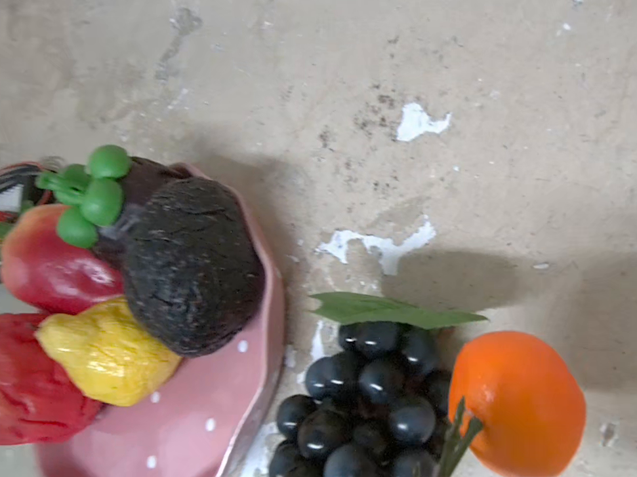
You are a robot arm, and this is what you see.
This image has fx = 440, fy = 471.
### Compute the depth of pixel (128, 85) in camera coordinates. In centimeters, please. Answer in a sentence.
The distance from the camera to pixel (128, 85) is 40.4 centimeters.

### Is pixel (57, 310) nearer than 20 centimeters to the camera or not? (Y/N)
N

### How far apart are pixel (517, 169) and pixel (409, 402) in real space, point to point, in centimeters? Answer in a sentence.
The segment joining pixel (517, 169) and pixel (409, 402) has a length of 11.4 centimeters.

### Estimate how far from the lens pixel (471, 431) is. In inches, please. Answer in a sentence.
The distance between the lens and pixel (471, 431) is 4.3 inches.

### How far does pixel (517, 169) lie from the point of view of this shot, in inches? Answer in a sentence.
Measured from the camera, pixel (517, 169) is 7.8 inches away.

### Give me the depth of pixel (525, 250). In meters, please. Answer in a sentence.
From the lens, pixel (525, 250) is about 0.185 meters away.

